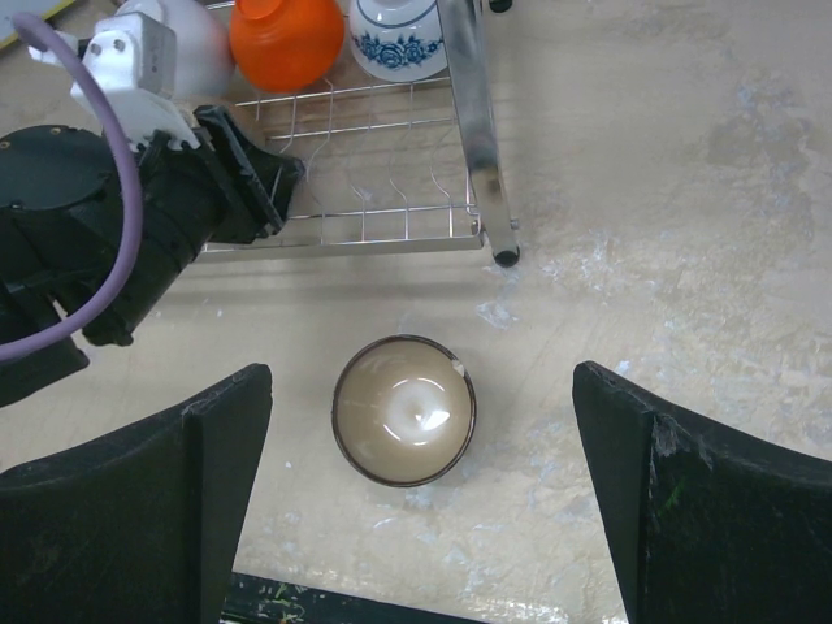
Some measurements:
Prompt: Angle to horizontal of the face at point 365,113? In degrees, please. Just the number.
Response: 0

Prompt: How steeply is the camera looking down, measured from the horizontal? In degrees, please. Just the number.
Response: 71

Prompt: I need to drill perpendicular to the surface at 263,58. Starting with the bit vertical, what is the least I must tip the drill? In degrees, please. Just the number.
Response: 59

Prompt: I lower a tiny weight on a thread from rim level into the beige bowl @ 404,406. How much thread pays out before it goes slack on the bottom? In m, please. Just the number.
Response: 0.06

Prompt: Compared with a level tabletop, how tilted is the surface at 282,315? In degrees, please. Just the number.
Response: 0

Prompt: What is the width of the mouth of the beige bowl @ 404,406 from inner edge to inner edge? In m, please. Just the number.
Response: 0.10

